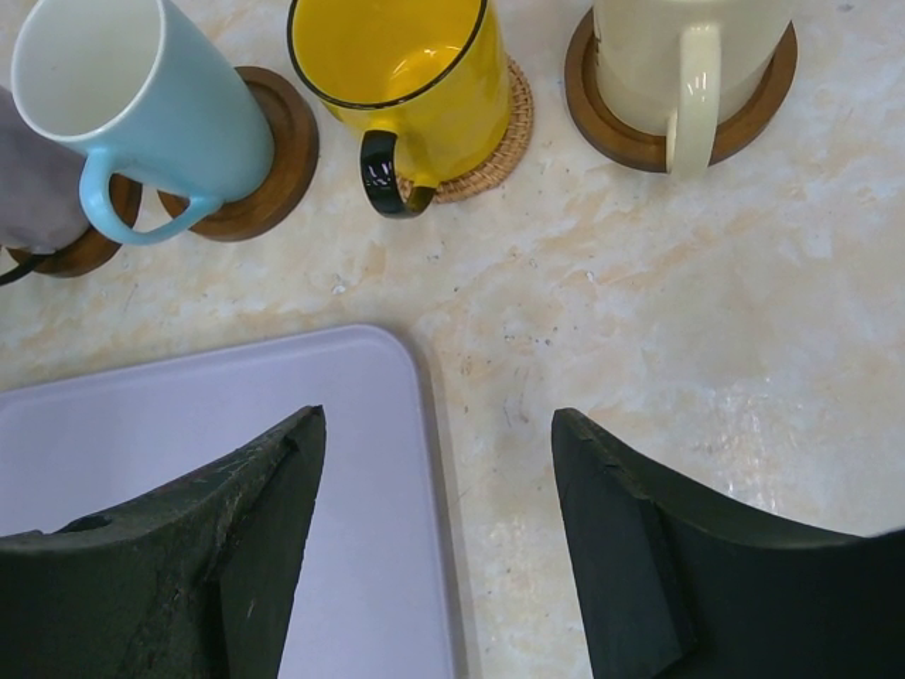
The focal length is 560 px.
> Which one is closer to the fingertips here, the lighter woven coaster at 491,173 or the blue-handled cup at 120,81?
lighter woven coaster
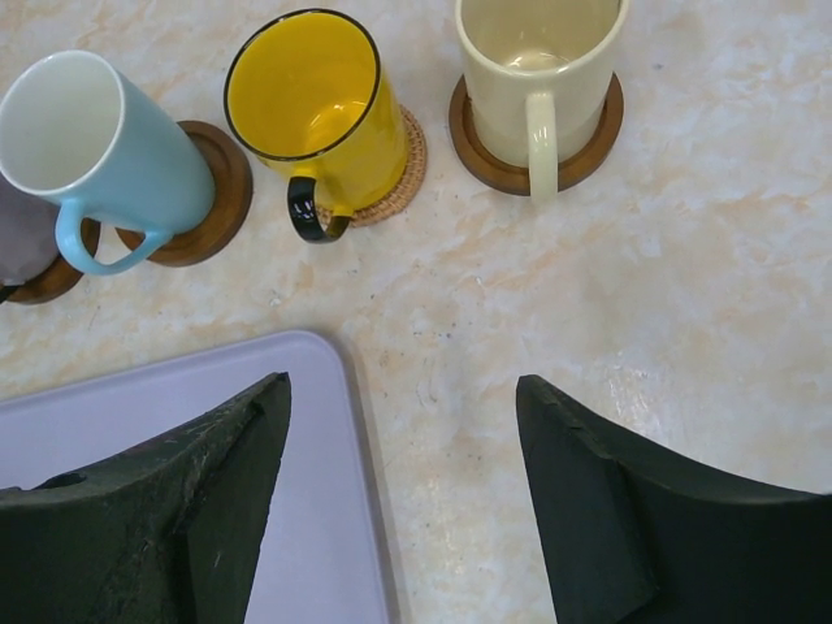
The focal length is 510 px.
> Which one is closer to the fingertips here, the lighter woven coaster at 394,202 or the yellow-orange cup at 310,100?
lighter woven coaster
